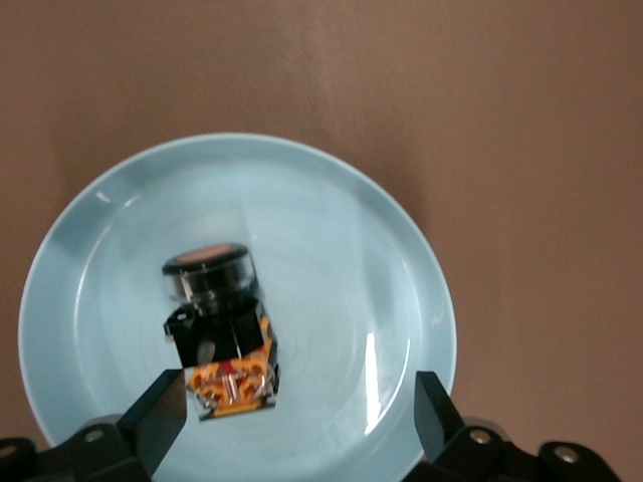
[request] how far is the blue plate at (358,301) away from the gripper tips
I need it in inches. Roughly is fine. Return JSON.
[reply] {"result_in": 2}
